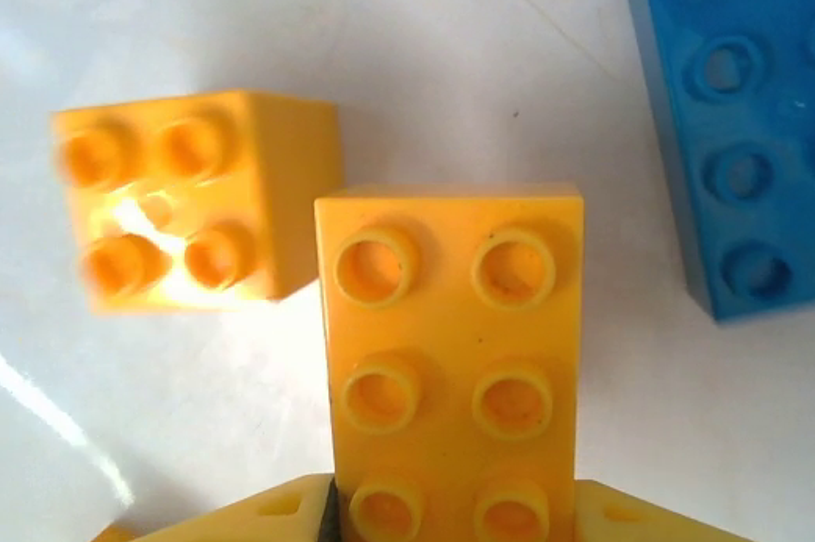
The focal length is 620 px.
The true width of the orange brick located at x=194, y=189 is 3.1cm.
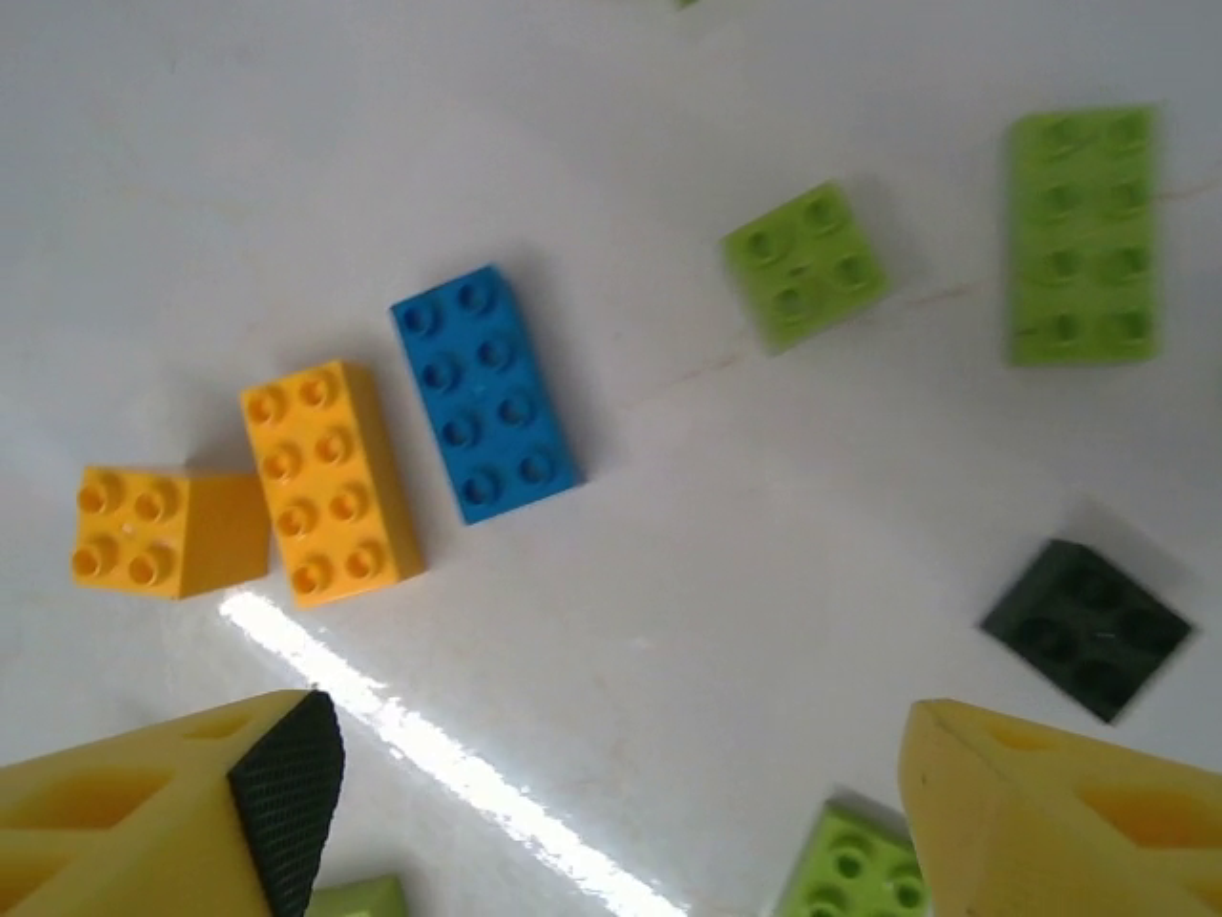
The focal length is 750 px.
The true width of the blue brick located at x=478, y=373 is 3.2cm.
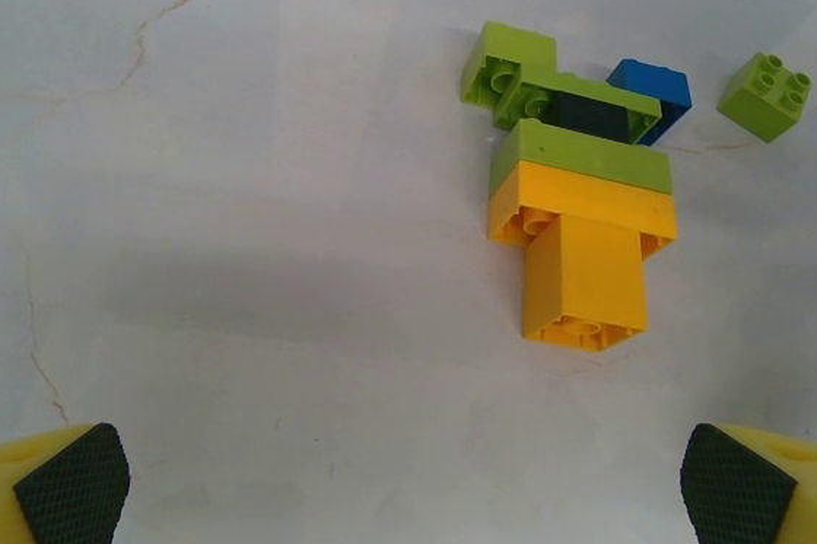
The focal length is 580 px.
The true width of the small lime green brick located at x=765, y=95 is 3.7cm.
